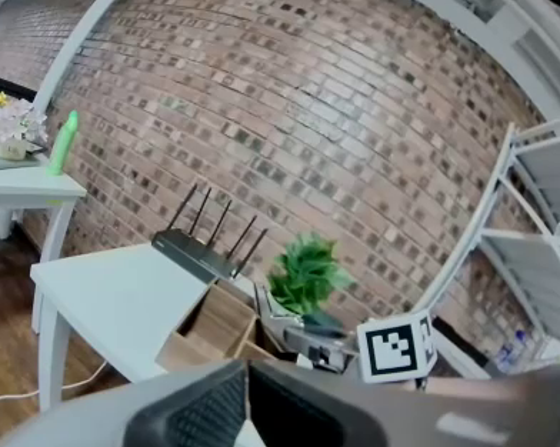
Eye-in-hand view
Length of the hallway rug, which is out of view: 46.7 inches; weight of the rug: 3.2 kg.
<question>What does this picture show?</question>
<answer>It shows a tilted, wide-angle view of a room with a brick-patterned wall, white furniture and various items on a table.</answer>
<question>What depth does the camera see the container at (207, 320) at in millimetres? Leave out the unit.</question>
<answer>346</answer>
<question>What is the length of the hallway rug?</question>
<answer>The hallway rug is 46.7 inches long.</answer>
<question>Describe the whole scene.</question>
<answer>The view is tilted and looks across white tables towards a wall with a brick pattern, with white shelves on the right. On and around the tables are a black device with four antennas, a brown open box with compartments, a leafy plant, a white cube with a black square marker, and a bright green bottle-like object beside some pale flowers. Dark gripper fingers show at the bottom edge, and part of a wooden floor is visible on the left.</answer>
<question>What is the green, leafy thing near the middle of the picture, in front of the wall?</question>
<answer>A green plant</answer>
